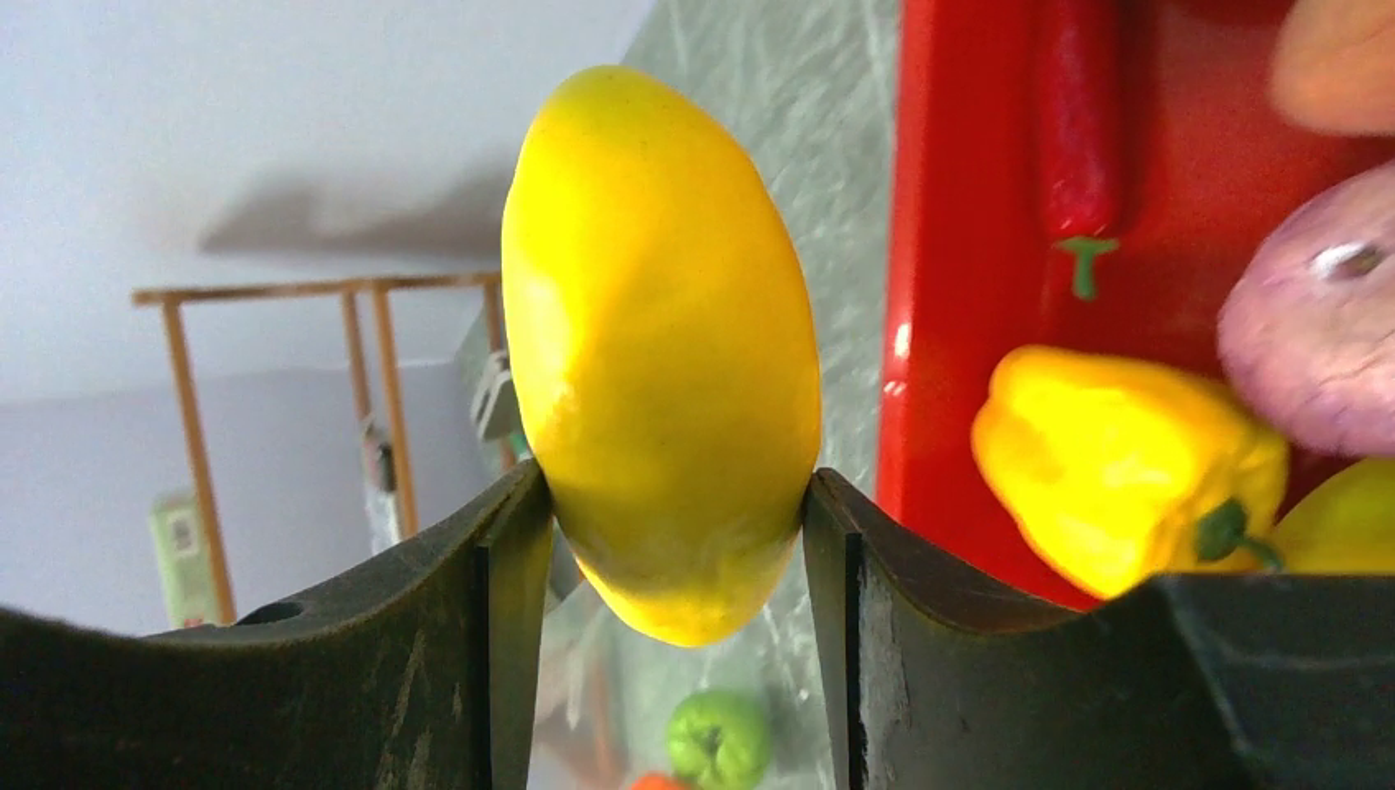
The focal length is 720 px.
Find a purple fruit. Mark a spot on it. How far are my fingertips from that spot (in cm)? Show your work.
Where the fingertips would meet: pixel (682, 481), depth ≈ 14.9 cm
Purple fruit: pixel (1305, 333), depth ≈ 16.7 cm
Ahead = object depth - fingertip depth = 16.7 - 14.9 = 1.8 cm
Right of the fingertips ≈ 14.7 cm
Down from the fingertips ≈ -3.2 cm
Straight-line distance = sqrt(ahead^2 + right^2 + down^2) = sqrt(1.8^2 + 14.7^2 + (-3.2)^2) = 15.2 cm
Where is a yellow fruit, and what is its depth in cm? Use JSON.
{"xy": [655, 295], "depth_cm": 10.1}
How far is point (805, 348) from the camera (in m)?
0.12
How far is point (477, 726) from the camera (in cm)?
9.5
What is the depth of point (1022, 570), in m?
0.26
